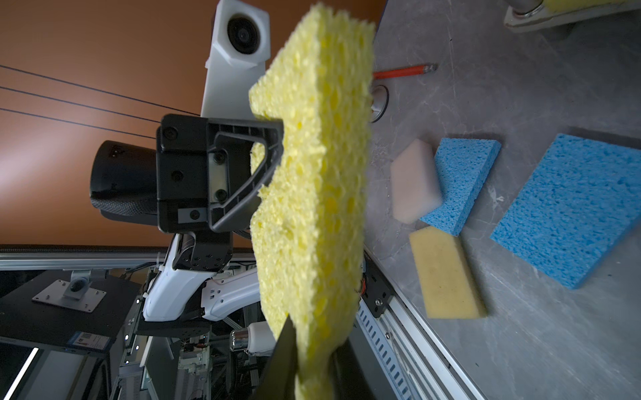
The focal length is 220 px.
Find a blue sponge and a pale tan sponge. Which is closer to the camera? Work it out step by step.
Blue sponge: at (575, 209), depth ≈ 21.0 cm
Pale tan sponge: at (450, 293), depth ≈ 29.4 cm
Compare the depths: 21.0 < 29.4
Closer to the camera: blue sponge
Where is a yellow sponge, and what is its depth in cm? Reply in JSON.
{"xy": [312, 89], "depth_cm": 5.6}
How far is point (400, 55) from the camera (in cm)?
45.0
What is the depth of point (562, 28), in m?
0.242
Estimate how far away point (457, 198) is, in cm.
29.3
